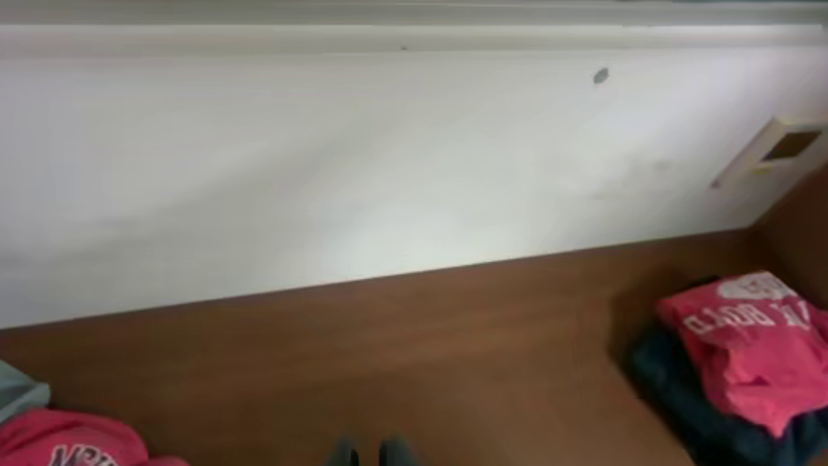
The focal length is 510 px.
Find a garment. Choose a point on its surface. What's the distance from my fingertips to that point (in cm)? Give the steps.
Where the fingertips would meet: pixel (369, 460), depth ≈ 9.5 cm
Garment: pixel (775, 351), depth ≈ 62.9 cm
Forward = object depth - fingertip depth = 62.9 - 9.5 = 53.4 cm
Right of the fingertips ≈ 50.5 cm
Down from the fingertips ≈ 5.4 cm
Distance = √(forward² + right² + down²) = √(53.4² + 50.5² + 5.4²) = 73.7 cm
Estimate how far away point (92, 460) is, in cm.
48.5
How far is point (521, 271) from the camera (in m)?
0.81
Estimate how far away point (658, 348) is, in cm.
71.5
